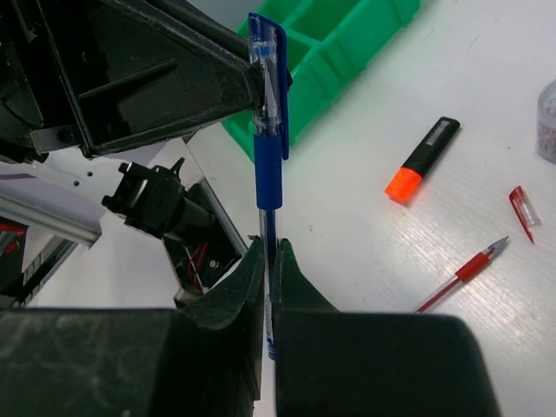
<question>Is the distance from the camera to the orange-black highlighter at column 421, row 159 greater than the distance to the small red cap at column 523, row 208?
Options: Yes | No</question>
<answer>Yes</answer>
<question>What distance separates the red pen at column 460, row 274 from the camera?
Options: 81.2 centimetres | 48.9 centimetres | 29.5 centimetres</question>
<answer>29.5 centimetres</answer>
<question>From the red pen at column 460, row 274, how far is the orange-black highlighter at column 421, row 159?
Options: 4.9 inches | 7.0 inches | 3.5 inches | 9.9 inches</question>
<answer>4.9 inches</answer>
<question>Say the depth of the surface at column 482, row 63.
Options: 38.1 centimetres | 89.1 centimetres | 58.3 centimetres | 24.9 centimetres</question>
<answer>38.1 centimetres</answer>
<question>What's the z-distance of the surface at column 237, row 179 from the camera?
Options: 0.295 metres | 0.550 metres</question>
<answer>0.550 metres</answer>
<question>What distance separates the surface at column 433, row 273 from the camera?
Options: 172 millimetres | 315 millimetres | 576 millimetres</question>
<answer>315 millimetres</answer>
